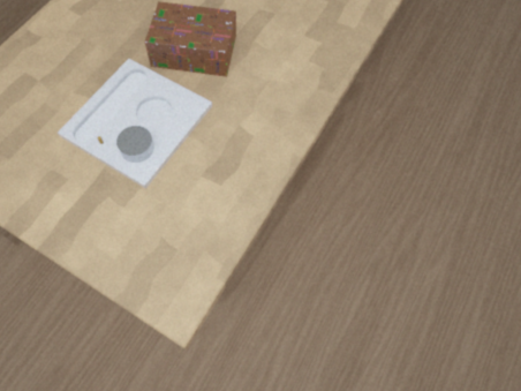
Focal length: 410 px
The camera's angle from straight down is 26 deg.
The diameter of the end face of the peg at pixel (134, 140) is 5 cm.
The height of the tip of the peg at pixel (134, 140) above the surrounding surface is 2 cm.
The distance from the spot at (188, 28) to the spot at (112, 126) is 19 cm.
